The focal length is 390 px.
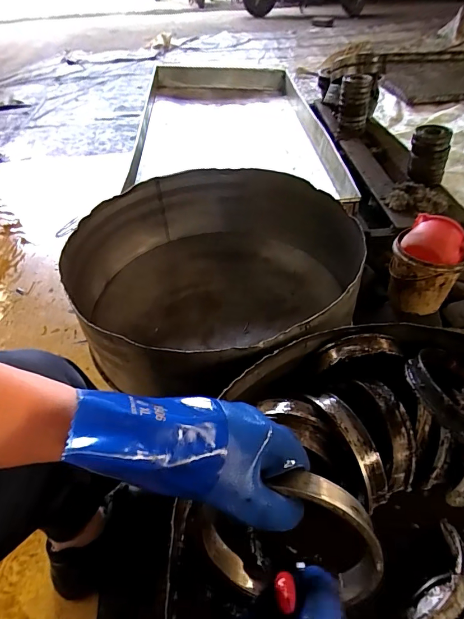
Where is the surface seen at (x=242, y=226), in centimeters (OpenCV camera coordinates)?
(2.9, -22.9, 107.2)

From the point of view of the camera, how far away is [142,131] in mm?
1701

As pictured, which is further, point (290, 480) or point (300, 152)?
point (300, 152)

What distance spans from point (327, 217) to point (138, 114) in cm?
182.3

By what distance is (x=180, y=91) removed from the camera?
79.91 inches

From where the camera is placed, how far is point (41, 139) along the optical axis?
2145 millimetres

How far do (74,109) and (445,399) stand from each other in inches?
105.41

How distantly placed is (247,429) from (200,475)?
5.5cm

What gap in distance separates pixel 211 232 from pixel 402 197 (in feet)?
1.984

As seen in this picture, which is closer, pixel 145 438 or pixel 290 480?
pixel 145 438

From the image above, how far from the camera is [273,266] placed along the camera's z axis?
39.09 inches

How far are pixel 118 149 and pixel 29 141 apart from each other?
55.3 cm

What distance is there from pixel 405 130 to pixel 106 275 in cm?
164.6

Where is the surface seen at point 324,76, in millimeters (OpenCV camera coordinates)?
(445, -1116, 1855)

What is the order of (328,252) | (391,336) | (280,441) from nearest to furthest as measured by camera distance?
1. (280,441)
2. (391,336)
3. (328,252)

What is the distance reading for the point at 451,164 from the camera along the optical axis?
158.2cm

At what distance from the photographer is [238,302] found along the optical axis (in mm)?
911

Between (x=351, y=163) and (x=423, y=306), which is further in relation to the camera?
(x=351, y=163)

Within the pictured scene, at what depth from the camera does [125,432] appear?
11.31 inches

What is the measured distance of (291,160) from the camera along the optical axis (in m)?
1.595

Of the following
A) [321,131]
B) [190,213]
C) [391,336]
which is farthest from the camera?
[321,131]

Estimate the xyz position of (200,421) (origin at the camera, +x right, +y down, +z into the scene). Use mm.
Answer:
(-27, 96, 331)

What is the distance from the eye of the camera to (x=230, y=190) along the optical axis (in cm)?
102.1
